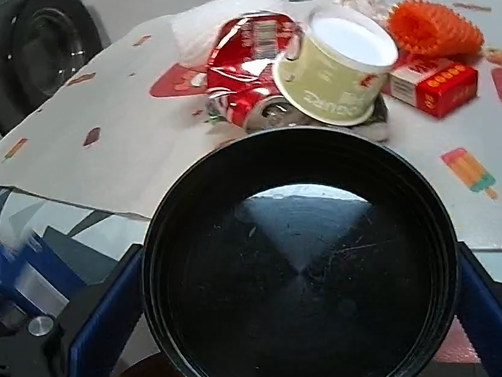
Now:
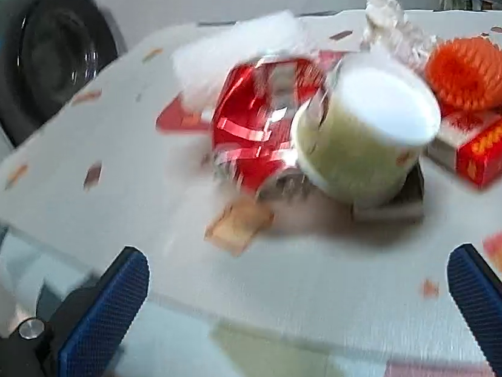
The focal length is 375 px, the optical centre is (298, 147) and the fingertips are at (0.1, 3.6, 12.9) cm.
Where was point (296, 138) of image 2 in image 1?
[277, 73]
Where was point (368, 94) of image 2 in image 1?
[334, 32]
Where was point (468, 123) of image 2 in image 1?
[425, 67]
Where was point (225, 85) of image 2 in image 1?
[218, 36]
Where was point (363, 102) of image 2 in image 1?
[331, 38]
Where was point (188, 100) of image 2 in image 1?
[183, 55]
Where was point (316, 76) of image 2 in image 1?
[293, 30]
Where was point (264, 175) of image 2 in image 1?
[251, 105]
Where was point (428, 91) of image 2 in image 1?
[388, 38]
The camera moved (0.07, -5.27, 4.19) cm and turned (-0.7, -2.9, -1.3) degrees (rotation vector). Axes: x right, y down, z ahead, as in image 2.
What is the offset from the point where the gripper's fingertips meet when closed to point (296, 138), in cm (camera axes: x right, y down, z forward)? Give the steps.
Same point in image 1: (277, 73)
Lens distortion: small
With the camera's turn undone = (277, 73) rotated by (0.7, 2.9, 1.3) degrees = (298, 68)
Shift in y = 68 - 138 = -70 px
Pixels from centre = 68 - 147 = -79 px
Depth = (focal length * move down - pixels from centre * move ahead) / shift = (375 * (-5.27) - (-79) * 4.19) / (-70) = (-1976.25 - (-331.01)) / (-70) = -1645.24 / (-70) = 23.5 cm
Right of the camera = (x - centre x) * depth / focal length = (296 - 298) * 23.5 / 375 = -0.1 cm
Down from the camera = (y - centre y) * depth / focal length = (138 - 147) * 23.5 / 375 = -0.6 cm
From the fingertips = (right, down, depth) - fingertips = (-0.1, -0.6, 23.5) - (0.1, 3.6, 12.9) = (-0.2, -4.2, 10.6) cm
Between the fingers? no
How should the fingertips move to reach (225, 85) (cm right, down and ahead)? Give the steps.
Same point in image 1: (218, 36)
Lens distortion: small
With the camera's turn undone = (218, 36) rotated by (0.7, 2.9, 1.3) degrees = (240, 30)
Shift in y = 30 - 85 = -55 px
Pixels from centre = 30 - 147 = -117 px
Depth = (focal length * move down - pixels from centre * move ahead) / shift = (375 * (-5.27) - (-117) * 4.19) / (-55) = (-1976.25 - (-490.23)) / (-55) = -1486.02 / (-55) = 27.0 cm
Right of the camera ≈ -5.5 cm
Down from the camera ≈ -4.6 cm
From the fingertips = (right, down, depth) - fingertips = (-5.5, -4.6, 27.0) - (0.1, 3.6, 12.9) = (-5.6, -8.2, 14.1) cm
Between the fingers? no
